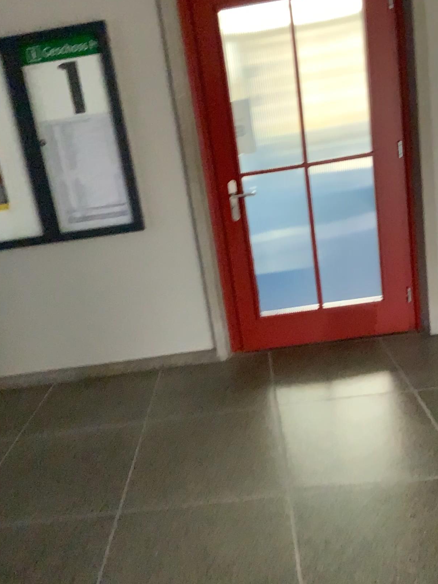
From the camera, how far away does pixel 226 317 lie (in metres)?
3.53

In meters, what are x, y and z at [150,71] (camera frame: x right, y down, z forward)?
(-0.37, -1.20, 3.09)

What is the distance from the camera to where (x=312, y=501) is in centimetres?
218

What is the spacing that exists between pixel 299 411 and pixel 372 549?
960 mm

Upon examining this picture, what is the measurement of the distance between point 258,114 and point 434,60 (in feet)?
3.19

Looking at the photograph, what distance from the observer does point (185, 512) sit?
2.24 m

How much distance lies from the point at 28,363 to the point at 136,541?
1811 mm

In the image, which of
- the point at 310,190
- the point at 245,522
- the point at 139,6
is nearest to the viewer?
the point at 245,522

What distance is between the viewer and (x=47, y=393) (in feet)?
11.4

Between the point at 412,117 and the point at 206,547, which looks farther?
the point at 412,117

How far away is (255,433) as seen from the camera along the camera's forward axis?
8.88 ft

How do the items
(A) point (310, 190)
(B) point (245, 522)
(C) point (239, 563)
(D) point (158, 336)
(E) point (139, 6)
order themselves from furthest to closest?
(D) point (158, 336), (A) point (310, 190), (E) point (139, 6), (B) point (245, 522), (C) point (239, 563)

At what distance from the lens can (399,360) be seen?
319cm

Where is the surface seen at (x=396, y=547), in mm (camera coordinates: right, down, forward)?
(582, 837, 1910)

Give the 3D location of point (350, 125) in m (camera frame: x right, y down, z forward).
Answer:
(0.74, -0.94, 3.22)

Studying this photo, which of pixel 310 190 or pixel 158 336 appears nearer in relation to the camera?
pixel 310 190

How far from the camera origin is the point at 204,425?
9.36 ft

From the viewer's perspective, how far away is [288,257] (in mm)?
3422

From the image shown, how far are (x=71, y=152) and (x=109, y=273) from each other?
2.42 ft

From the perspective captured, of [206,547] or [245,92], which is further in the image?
[245,92]

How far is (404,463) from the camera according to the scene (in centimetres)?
231

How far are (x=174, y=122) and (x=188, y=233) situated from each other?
2.07ft

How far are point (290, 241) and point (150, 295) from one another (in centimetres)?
90
